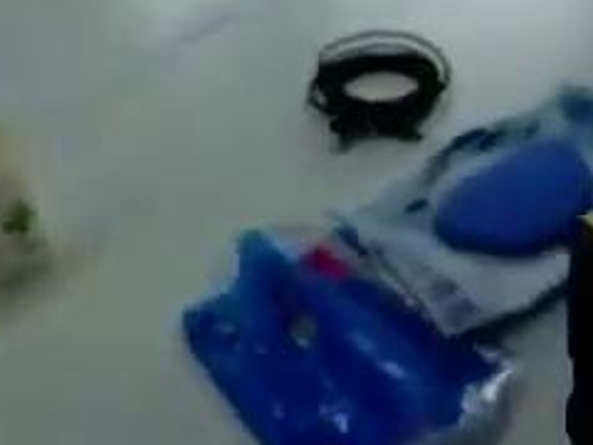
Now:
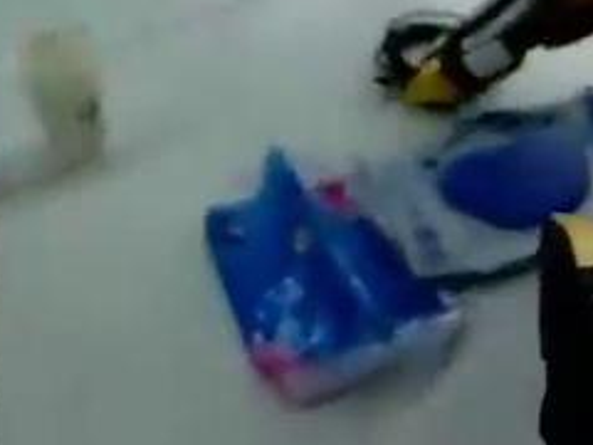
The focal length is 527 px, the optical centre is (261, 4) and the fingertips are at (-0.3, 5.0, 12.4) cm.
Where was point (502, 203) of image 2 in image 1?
[512, 230]
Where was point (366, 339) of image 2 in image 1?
[419, 427]
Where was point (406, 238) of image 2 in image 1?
[422, 296]
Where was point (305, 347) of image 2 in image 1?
out of view
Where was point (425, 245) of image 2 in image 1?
[446, 300]
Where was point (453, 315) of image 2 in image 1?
[505, 373]
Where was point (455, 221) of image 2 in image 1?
[469, 263]
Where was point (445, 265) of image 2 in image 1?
[476, 316]
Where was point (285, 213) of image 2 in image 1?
[278, 301]
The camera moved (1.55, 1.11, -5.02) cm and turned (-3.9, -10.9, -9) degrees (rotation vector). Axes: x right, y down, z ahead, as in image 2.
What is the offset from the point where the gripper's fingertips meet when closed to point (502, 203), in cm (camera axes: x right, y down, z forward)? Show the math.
Same point in image 1: (512, 230)
Lens distortion: significant, but it mostly cancels in the depth
Corrected for the turn = (512, 230) rotated by (3.9, 10.9, 9) degrees = (597, 258)
Disparity in x = 597 - 502 = 95 px
Pixels from centre = 597 - 261 = 336 px
Depth = (focal length * move right - pixels from centre * move ahead) / disparity = (527 * 1.55 - 336 * (-5.02)) / 95 = (816.85 - (-1686.72)) / 95 = 2503.57 / 95 = 26.4 cm
Right of the camera ~ 13.9 cm
Down from the camera ~ 11.4 cm
From the fingertips = (right, down, depth) - fingertips = (13.9, 11.4, 26.4) - (-0.3, 5.0, 12.4) = (14.2, 6.4, 14.0) cm
Between the fingers? no
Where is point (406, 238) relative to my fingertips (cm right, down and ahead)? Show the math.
Same point in image 1: (422, 296)
Lens distortion: significant, but it mostly cancels in the depth
Corrected for the turn = (422, 296) rotated by (3.9, 10.9, 9) degrees = (482, 299)
Disparity in x = 482 - 406 = 76 px
Pixels from centre = 482 - 261 = 221 px
Depth = (focal length * move right - pixels from centre * move ahead) / disparity = (527 * 1.55 - 221 * (-5.02)) / 76 = (816.85 - (-1109.42)) / 76 = 1926.27 / 76 = 25.3 cm
Right of the camera ~ 7.8 cm
Down from the camera ~ 12.5 cm
From the fingertips = (right, down, depth) - fingertips = (7.8, 12.5, 25.3) - (-0.3, 5.0, 12.4) = (8.1, 7.5, 12.9) cm
Between the fingers? no
